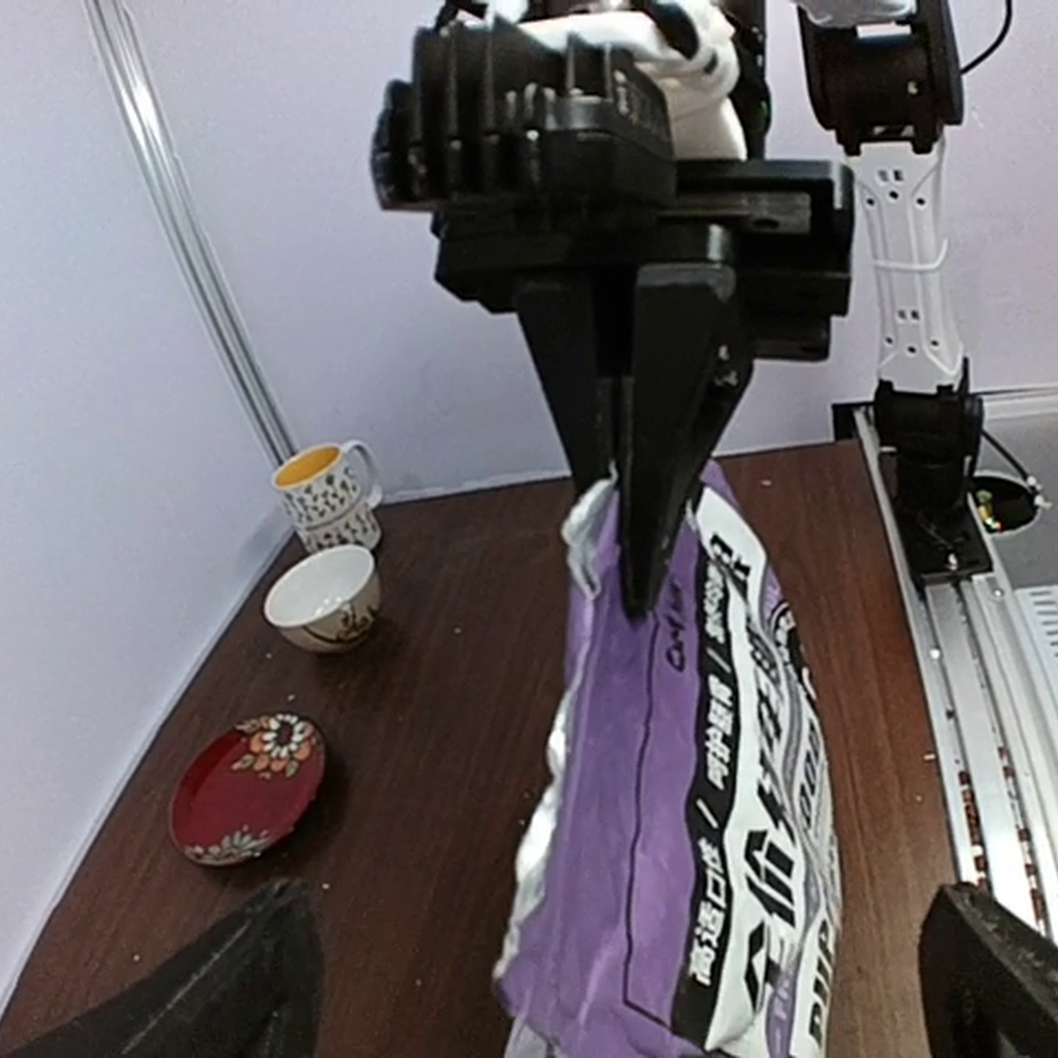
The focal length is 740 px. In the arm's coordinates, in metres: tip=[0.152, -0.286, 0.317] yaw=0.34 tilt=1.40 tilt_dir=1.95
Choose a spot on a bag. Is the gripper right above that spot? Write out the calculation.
Bag: pixel (675, 913)
Going straight down, the gripper lands at: (683, 1030)
Error right in the image: about 0.000 m
Error up in the image: about 0.026 m
Image right, in the arm's axes = (cos(yaw), sin(yaw)) = (cos(0.34), sin(0.34)) = (0.943, 0.333)
Image up, in the arm's axes = (-sin(yaw), cos(yaw)) = (-0.333, 0.943)
Move = error right * image right + error up * image up = 0.000 * (0.943, 0.333) + 0.026 * (-0.333, 0.943) = (-0.009, 0.025) m
Goal = tip + move = (0.152, -0.286) + (-0.009, 0.025) = (0.143, -0.261) m
Length of the move = sqrt((-0.009)^2 + 0.025^2) = 0.027 m
Lined up (within 0.02 m)? 0.027 >= 0.02, so no
